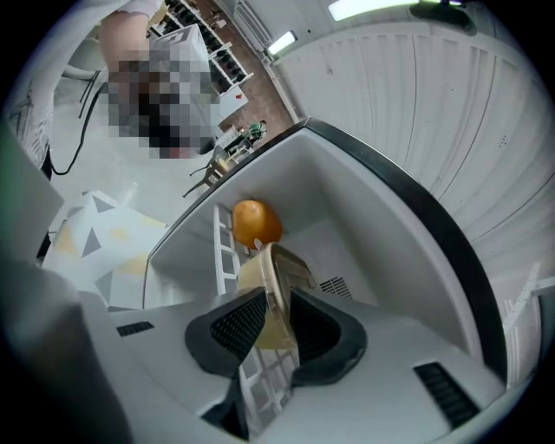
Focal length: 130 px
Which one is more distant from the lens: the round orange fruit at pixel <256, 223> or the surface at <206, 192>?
The surface at <206, 192>.
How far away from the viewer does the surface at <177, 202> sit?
131.9cm.
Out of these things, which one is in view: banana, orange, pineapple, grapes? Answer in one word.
Orange
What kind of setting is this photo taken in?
It is an indoor room with a pale floor and bright ceiling lights.
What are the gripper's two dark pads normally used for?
Gripping and holding objects
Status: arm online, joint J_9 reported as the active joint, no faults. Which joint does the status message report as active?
The status message reports J_9 as the active joint.
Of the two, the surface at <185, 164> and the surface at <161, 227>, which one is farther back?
The surface at <185, 164>.
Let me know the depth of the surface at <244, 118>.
343.4cm.
